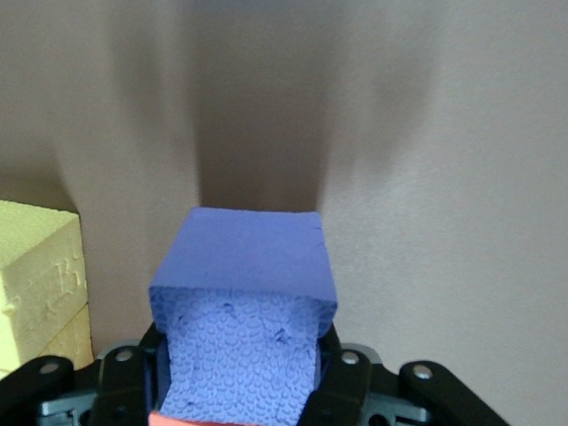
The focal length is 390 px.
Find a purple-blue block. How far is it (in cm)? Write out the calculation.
Position in the image: (242, 291)
Edge pixels: (153, 313), (330, 320)
Size in the image = √((330 − 153)² + (320 − 313)²) = 177 px
Actual size ≈ 5.7 cm
Distance from the camera = focal length × actual size / size in the image = 390 × 5.7 / 177 = 12.6 cm
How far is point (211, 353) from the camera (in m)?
0.128
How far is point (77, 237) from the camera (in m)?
0.226
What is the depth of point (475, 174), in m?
0.180
